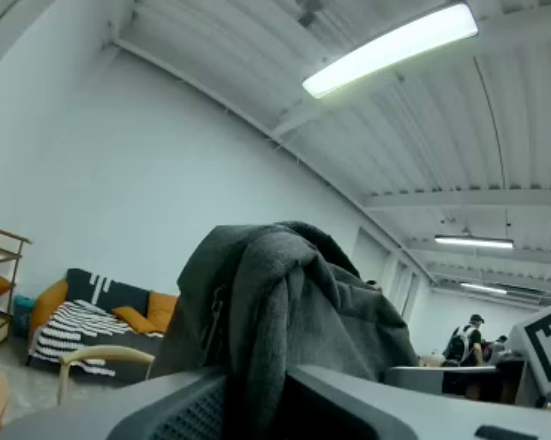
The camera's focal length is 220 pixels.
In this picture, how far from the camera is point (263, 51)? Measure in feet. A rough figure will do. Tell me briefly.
Approximately 7 feet.

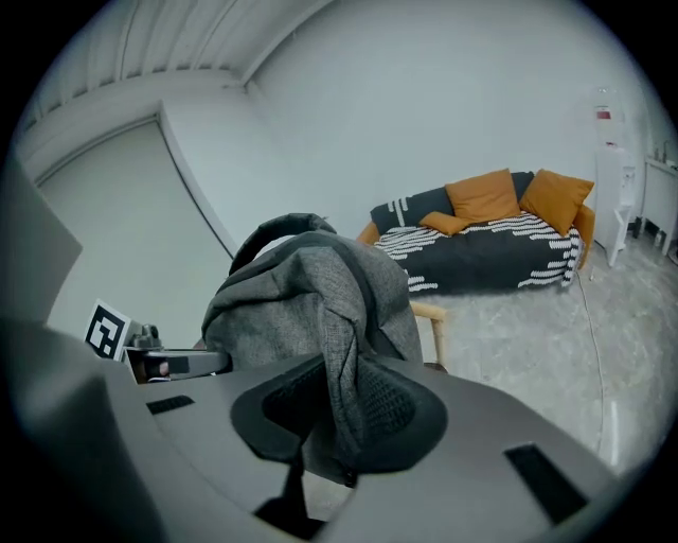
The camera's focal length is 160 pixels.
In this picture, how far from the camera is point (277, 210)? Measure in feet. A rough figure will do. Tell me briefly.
Approximately 5 feet.

